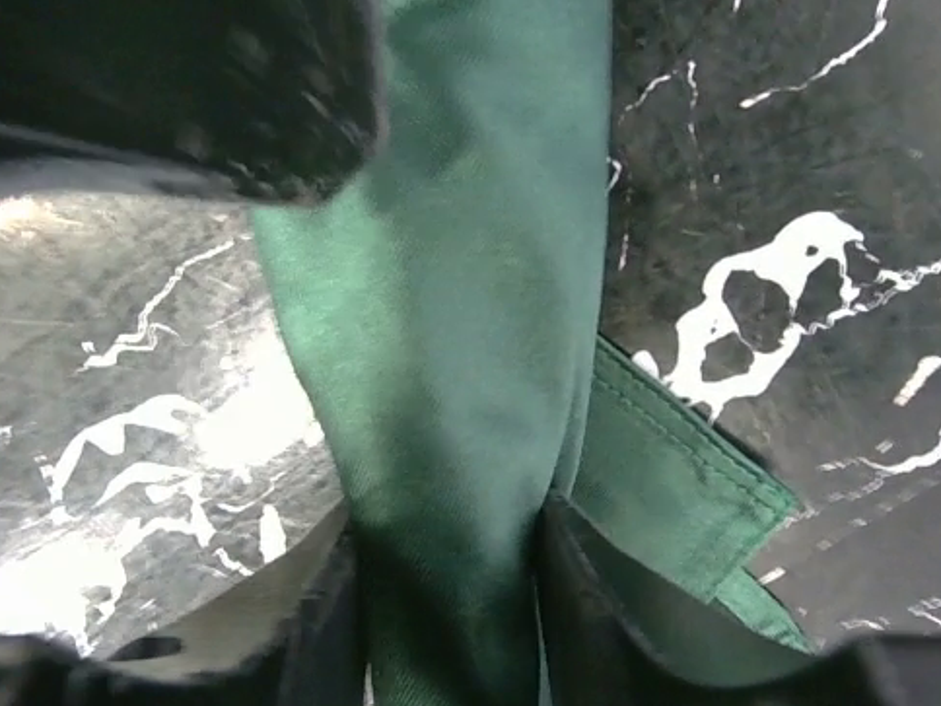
### How far the fingers are from the green cloth at (438, 294)? Roughly is fine.
about 2 in

